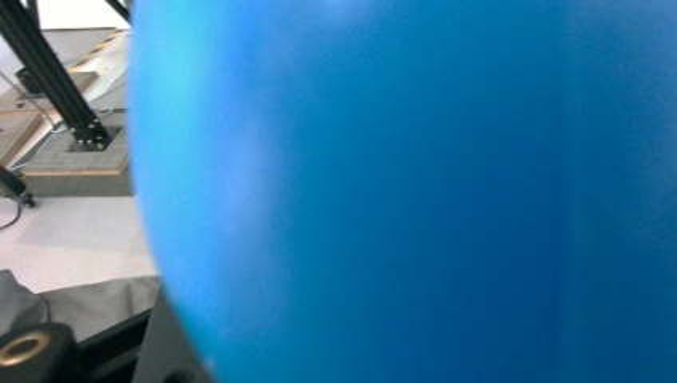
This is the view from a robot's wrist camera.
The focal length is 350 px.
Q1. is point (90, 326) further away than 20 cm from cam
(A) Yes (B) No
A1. A

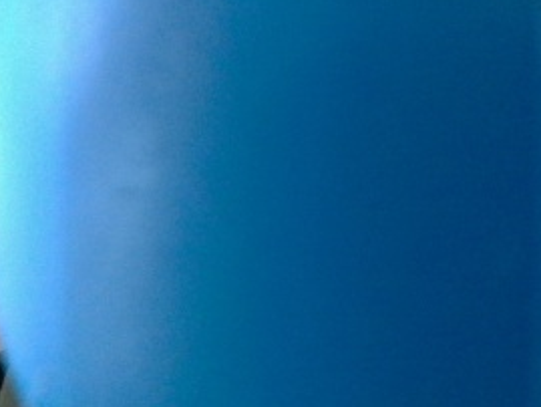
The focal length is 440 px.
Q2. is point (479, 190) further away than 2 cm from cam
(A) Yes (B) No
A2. A

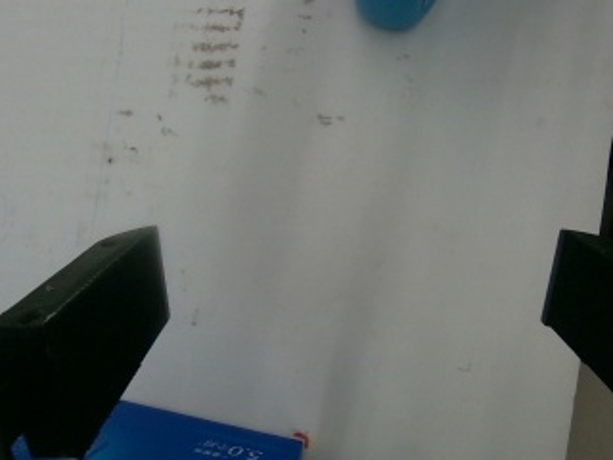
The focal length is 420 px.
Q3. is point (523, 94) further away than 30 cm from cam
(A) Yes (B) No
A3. B

